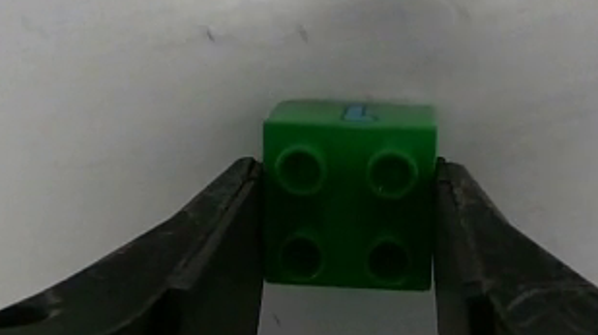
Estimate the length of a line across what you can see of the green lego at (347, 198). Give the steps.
Physical size ~ 3.4 cm
Opposite edges: (344, 285), (351, 103)
Size in the image = sqrt((351 - 344)**2 + (285 - 103)**2) = 182 px
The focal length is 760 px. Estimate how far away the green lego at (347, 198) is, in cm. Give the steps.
Distance from the camera = focal length * physical size / size in the image = 760 * 3.4 / 182 = 14.2 cm
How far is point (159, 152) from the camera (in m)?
0.157
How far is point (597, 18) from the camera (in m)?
0.153
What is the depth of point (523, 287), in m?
0.084
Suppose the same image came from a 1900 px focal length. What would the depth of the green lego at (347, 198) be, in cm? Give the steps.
Distance from the camera = focal length * physical size / size in the image = 1900 * 3.4 / 182 = 35.5 cm
